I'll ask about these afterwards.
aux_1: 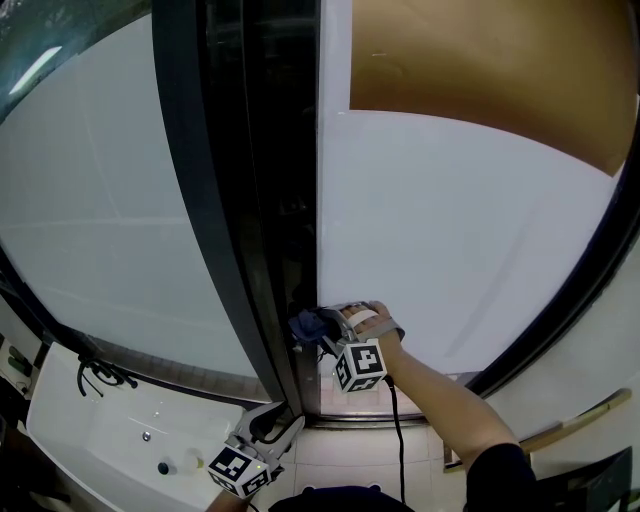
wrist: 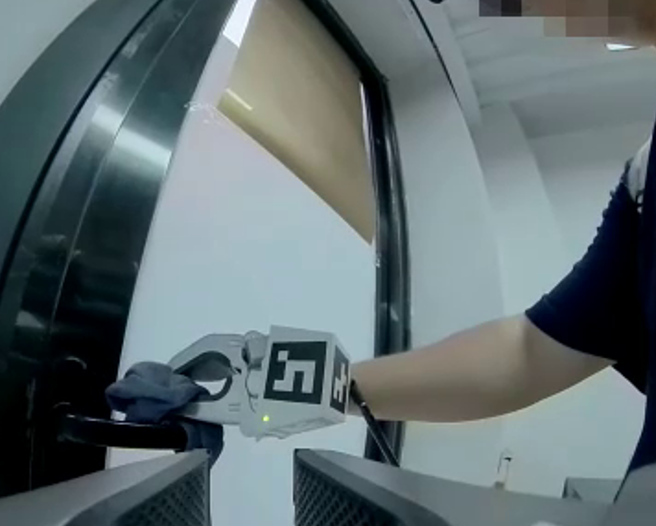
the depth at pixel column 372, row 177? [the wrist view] Approximately 96.6 cm.
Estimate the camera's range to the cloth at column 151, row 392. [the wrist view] Roughly 19.6 cm.
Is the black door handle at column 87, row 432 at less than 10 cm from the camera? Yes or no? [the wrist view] No.
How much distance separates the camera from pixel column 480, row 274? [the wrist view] Maybe 88.3 cm.
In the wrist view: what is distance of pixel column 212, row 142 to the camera I'd say 39.1 cm.
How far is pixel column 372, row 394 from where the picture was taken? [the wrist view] About 27.5 cm.
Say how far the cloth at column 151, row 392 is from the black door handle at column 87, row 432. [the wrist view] My estimate is 6.8 cm.
